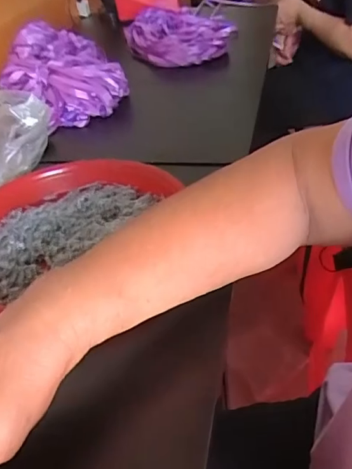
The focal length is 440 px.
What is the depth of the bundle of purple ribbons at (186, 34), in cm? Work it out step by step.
Opposite edges: (124, 33), (235, 30)
True size ≈ 22.8 cm
Size in the image = √((235 − 124)² + (33 − 30)²) = 111 px
Distance from the camera = focal length × true size / size in the image = 440 × 22.8 / 111 = 90.4 cm
